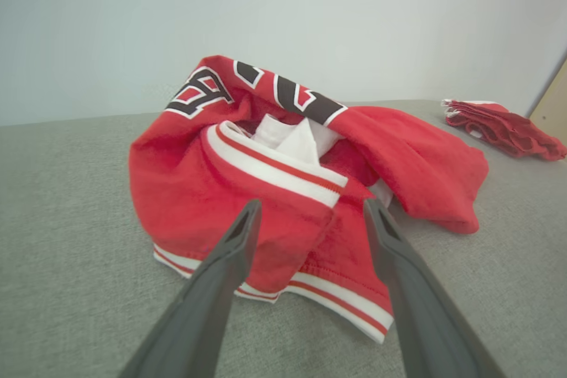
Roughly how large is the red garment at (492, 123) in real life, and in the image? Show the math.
Physical size ≈ 19.8 cm
Opposite edges: (445, 100), (562, 158)
Size in pixels = sqrt((562 - 445)^2 + (158 - 100)^2) = 131 px
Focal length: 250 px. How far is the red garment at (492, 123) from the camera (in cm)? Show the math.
Distance = focal length * physical size / size in pixels = 250 * 19.8 / 131 = 37.8 cm
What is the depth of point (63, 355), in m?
0.115
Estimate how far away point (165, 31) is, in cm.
41.0
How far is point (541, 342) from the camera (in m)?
0.166
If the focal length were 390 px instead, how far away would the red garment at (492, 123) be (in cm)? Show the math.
Distance = focal length * physical size / size in pixels = 390 * 19.8 / 131 = 58.9 cm
